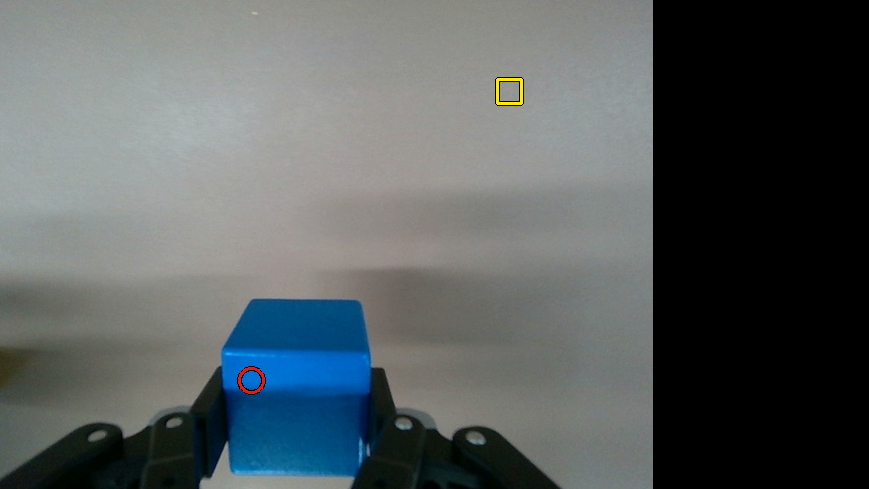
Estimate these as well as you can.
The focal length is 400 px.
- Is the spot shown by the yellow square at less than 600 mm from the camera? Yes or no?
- Yes.
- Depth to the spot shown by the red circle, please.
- 131 mm.
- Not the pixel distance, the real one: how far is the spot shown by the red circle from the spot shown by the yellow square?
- 245 mm.
